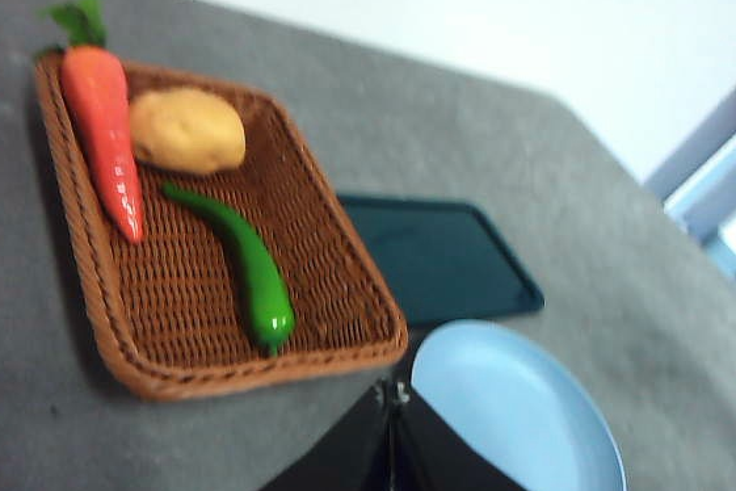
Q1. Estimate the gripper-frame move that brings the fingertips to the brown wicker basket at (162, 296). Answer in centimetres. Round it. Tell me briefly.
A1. It's 15cm left, 8cm down and 25cm forward.

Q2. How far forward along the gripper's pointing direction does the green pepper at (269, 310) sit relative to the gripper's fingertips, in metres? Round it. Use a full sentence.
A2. Measured along the approach axis, the fingertips are short of the green pepper at (269, 310) by 0.24m.

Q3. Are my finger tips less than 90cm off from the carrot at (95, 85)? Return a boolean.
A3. True

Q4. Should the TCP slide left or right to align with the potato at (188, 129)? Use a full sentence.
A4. Compared with the jaws, the potato at (188, 129) is off to the left.

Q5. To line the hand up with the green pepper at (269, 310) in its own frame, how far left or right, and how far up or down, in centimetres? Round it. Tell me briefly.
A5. Move the gripper 8cm left and 8cm down.

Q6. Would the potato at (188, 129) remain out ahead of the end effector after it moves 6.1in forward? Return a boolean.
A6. True

